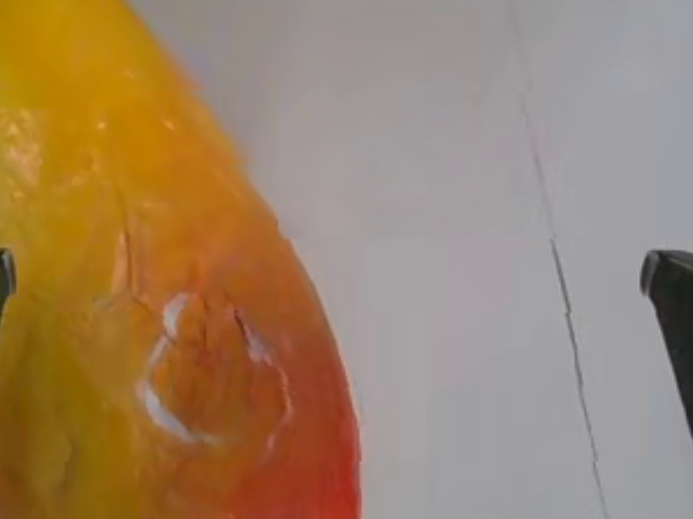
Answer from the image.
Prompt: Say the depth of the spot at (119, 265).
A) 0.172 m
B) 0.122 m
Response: B

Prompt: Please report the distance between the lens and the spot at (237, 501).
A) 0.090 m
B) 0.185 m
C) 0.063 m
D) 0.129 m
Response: D

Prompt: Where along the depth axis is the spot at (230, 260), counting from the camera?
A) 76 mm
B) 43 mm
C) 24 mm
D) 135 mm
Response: D

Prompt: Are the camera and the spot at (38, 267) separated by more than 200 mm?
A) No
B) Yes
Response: A

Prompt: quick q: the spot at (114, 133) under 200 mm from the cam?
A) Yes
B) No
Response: A

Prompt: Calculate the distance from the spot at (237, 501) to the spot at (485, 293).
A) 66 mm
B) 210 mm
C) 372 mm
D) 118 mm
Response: D

